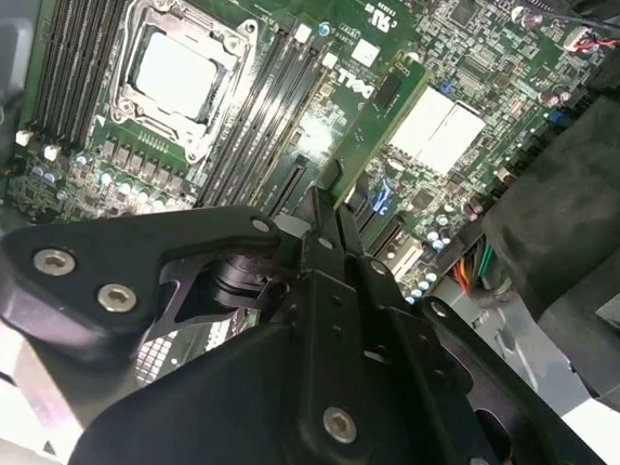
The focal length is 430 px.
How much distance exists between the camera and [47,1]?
0.828ft

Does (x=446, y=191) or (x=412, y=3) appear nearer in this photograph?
(x=412, y=3)

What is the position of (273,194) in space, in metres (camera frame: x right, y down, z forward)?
(-0.027, -0.027, 0.308)

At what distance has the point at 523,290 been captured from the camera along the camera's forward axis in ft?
0.725

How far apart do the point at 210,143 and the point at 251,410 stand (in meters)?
0.249

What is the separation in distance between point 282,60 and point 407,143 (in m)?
0.093

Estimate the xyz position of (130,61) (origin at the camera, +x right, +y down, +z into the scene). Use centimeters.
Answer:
(-11.2, -10.7, 26.3)

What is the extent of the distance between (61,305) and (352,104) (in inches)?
9.41

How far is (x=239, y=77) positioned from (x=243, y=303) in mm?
196

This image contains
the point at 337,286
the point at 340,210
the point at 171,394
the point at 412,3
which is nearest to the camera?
the point at 171,394

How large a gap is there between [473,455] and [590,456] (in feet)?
0.125

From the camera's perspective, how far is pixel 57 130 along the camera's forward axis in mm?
292

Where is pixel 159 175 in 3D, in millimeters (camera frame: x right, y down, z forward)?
(-108, -41, 303)

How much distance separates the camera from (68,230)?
3.04 inches

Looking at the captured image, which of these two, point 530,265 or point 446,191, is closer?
point 530,265

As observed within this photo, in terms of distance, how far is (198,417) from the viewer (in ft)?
0.199

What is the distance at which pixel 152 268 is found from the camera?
0.262 ft

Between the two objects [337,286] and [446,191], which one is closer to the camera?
[337,286]

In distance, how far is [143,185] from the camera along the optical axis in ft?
1.023

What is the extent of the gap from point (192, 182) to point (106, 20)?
0.113 metres

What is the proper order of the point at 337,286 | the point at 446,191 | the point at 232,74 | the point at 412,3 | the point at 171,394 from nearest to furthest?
1. the point at 171,394
2. the point at 337,286
3. the point at 412,3
4. the point at 232,74
5. the point at 446,191

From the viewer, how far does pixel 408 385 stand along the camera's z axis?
0.083 meters

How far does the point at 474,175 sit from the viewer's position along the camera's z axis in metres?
0.292
